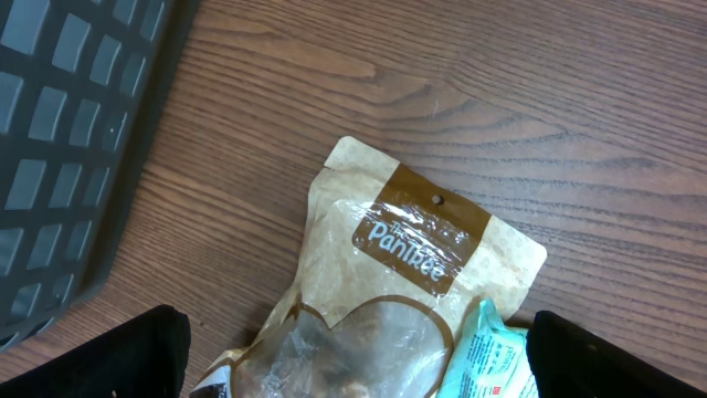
(1) Is the brown Panitee snack pouch less than 100mm from where the fingers end? Return a boolean.
Solution: false
